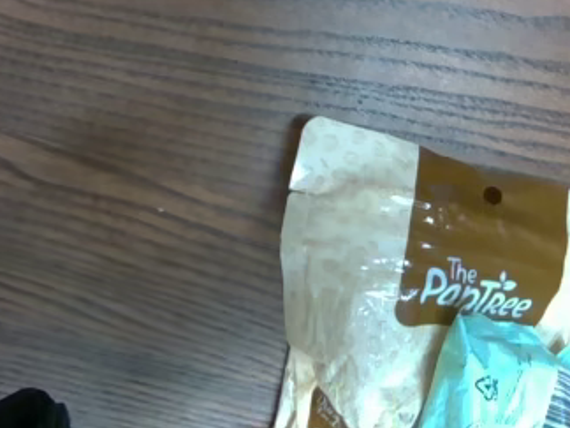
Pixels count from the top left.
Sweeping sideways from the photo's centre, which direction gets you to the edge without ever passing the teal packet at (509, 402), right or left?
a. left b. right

a

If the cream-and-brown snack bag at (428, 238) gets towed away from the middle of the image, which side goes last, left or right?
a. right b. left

b

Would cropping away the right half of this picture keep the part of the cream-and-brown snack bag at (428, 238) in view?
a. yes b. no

b

